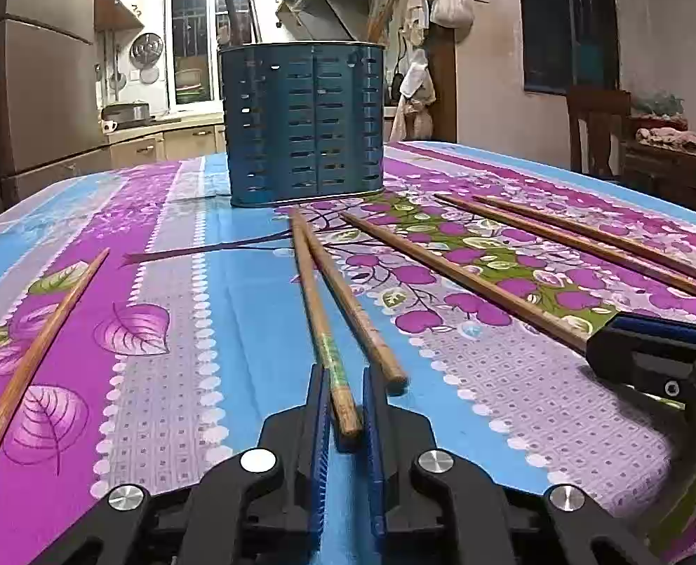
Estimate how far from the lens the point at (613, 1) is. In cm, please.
170.7 centimeters.
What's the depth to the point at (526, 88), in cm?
164.5 centimeters.
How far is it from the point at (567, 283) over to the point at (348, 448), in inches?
6.0 inches.
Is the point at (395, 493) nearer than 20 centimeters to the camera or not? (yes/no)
Yes.
